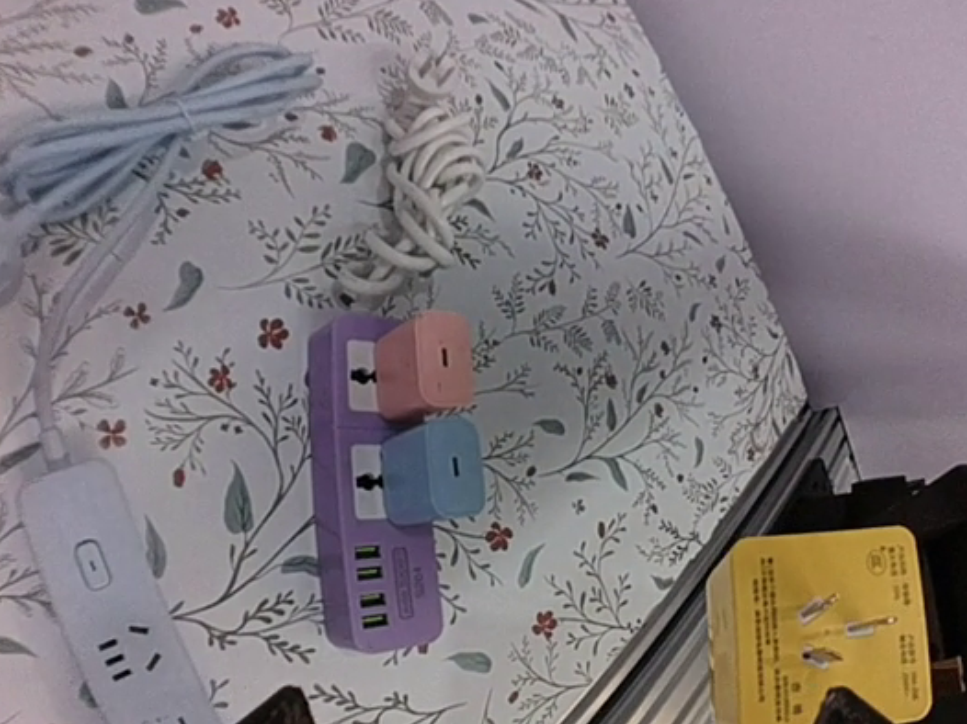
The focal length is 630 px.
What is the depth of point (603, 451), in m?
0.434
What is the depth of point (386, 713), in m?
0.282
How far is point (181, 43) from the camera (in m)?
0.261
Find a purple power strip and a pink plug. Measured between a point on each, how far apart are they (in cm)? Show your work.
Purple power strip: at (377, 565), depth ≈ 26.8 cm
Pink plug: at (423, 359), depth ≈ 25.8 cm
Difference in the image plane ≈ 9.4 cm
Depth difference = 26.8 - 25.8 = 1.0 cm
Straight-line distance = √(difference in the image plane² + depth difference²) = √(9.4² + 1.0²) = 9.5 cm
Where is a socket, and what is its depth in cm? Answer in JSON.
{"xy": [129, 649], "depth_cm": 18.6}
